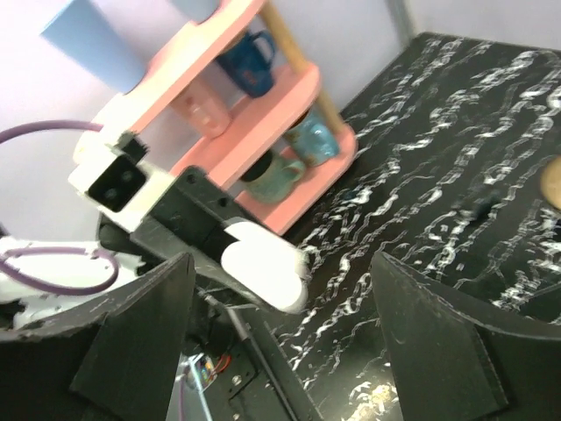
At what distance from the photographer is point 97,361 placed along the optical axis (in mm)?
71

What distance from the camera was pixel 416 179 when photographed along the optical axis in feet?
1.99

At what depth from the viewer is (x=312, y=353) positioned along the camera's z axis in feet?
1.77

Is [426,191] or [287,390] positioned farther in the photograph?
[426,191]

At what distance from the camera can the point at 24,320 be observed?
0.42 metres

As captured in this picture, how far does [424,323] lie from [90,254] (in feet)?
1.32

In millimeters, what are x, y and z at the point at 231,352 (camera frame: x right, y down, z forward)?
(-93, 247, 613)

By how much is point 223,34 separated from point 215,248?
12.61 inches

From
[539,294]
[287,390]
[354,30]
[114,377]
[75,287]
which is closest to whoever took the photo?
[114,377]

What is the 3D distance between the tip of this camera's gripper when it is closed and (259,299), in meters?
0.09

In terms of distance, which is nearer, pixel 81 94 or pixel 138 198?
pixel 138 198

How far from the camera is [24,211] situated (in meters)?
0.65

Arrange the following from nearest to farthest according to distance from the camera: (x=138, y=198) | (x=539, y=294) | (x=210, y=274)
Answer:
(x=210, y=274), (x=138, y=198), (x=539, y=294)

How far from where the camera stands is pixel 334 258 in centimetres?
61.1

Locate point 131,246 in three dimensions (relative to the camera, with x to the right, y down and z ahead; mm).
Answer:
(-155, 33, 347)

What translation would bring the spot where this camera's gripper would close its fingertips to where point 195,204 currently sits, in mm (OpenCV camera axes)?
(-72, -27, 134)

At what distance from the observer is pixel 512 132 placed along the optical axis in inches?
21.89

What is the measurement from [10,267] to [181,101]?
13.50 inches

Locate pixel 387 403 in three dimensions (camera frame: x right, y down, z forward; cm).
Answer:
(13.6, 24.9, 44.6)

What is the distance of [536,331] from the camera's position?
0.202 ft

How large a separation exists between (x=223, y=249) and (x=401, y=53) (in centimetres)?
74.9

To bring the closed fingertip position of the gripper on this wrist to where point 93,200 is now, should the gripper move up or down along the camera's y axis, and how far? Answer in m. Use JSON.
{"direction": "up", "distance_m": 0.030}

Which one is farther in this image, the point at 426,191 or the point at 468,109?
the point at 468,109

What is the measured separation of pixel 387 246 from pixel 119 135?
440mm

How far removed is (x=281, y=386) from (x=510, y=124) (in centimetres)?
56.8

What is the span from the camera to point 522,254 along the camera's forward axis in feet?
1.49

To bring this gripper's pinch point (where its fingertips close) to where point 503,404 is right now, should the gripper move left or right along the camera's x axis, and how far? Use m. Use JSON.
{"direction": "right", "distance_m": 0.041}
